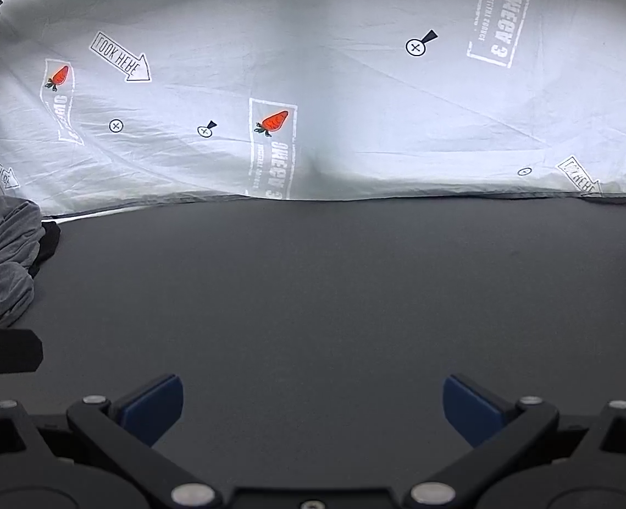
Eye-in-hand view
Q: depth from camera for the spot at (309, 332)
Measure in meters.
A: around 0.457 m
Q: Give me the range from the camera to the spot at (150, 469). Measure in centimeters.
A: around 6.0 cm
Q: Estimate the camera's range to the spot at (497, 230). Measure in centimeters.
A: around 60.8 cm
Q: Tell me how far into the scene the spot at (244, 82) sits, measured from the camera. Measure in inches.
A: around 24.7 in
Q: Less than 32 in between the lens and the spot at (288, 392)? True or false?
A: true
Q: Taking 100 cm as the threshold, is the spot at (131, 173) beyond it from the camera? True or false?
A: false
